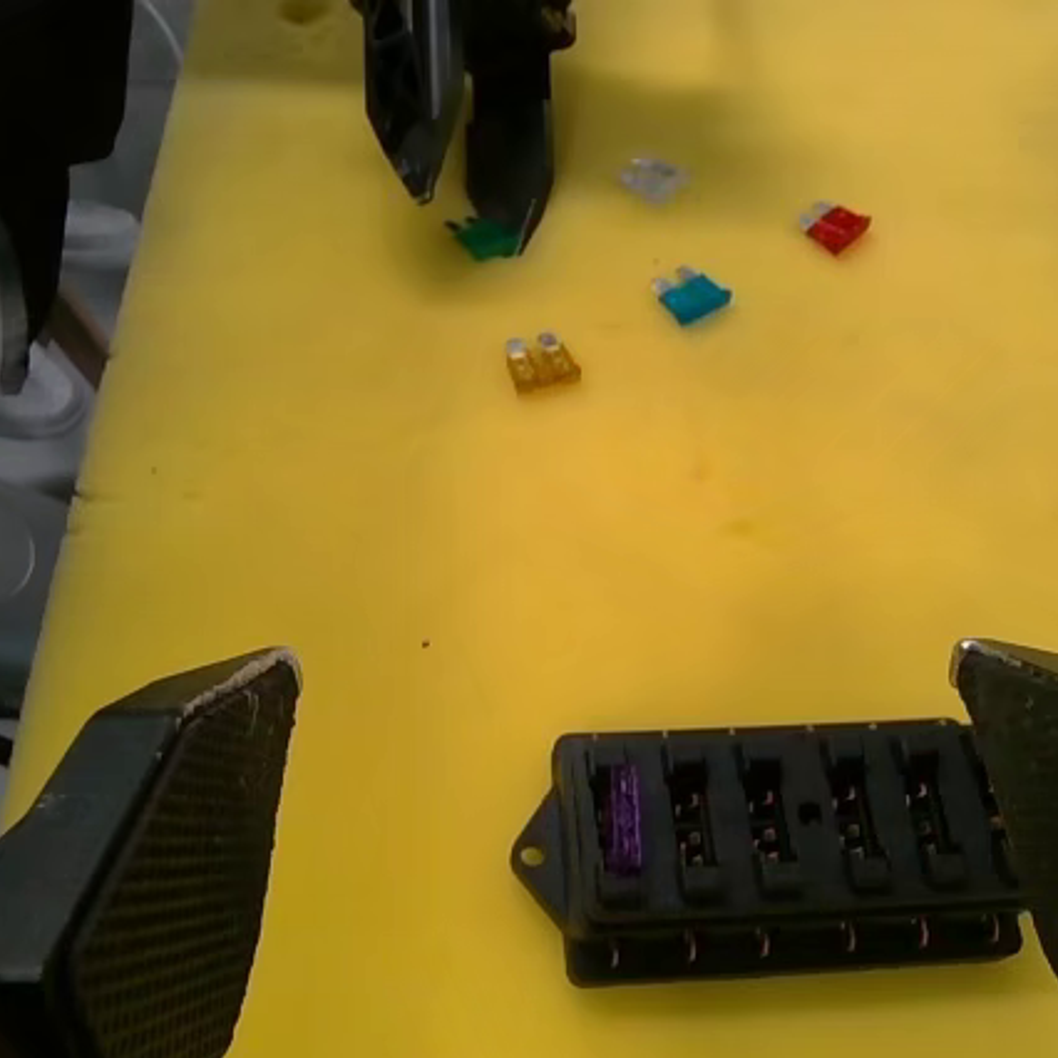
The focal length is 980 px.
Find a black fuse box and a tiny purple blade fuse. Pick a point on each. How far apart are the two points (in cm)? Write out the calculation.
Black fuse box: at (820, 845), depth ~ 18.6 cm
Tiny purple blade fuse: at (622, 858), depth ~ 17.8 cm
Offset across the image ~ 3.9 cm
Depth offset = 18.6 - 17.8 = 0.8 cm
Total distance = sqrt(offset across the image**2 + depth offset**2) = sqrt(3.9**2 + 0.8**2) = 4.0 cm
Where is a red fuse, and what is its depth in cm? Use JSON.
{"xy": [830, 224], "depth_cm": 30.6}
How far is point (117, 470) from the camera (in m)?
0.25
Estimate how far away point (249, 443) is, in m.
0.26
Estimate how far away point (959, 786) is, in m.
0.19
